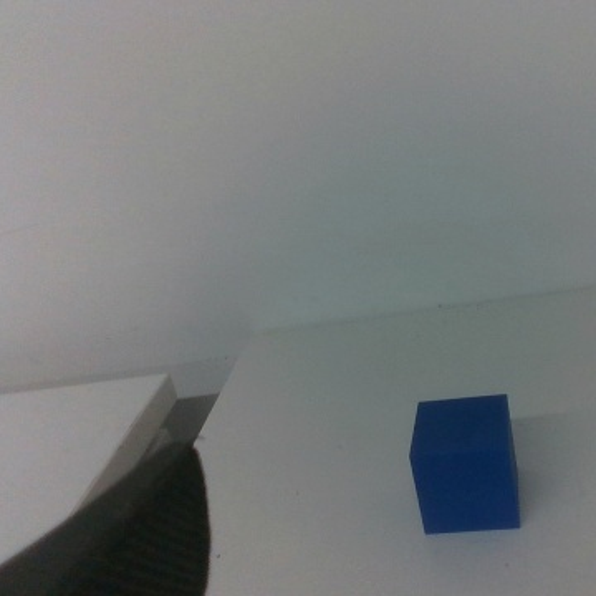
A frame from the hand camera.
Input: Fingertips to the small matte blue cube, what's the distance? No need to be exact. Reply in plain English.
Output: I'd put it at 259 millimeters.
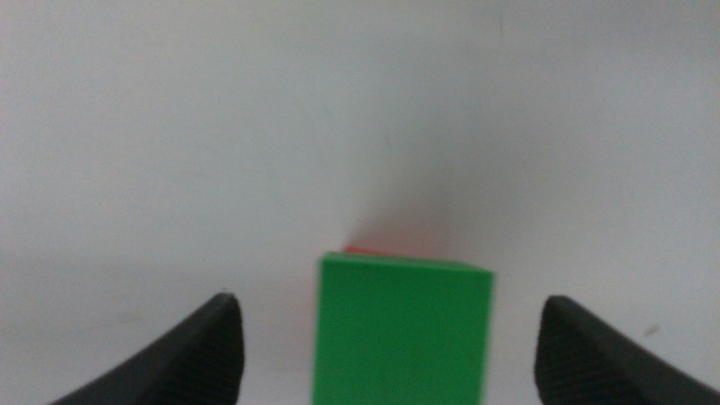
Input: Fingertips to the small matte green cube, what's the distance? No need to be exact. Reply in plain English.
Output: I'd put it at 40 millimeters.
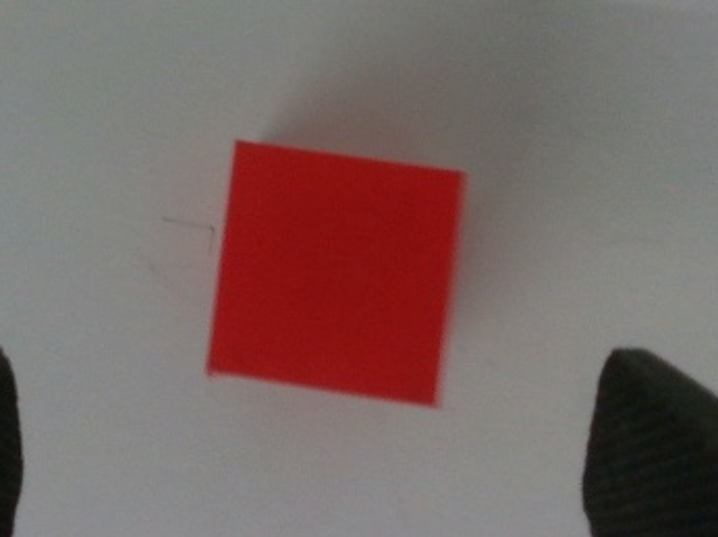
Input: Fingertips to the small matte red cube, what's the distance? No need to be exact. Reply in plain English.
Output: I'd put it at 88 millimeters.
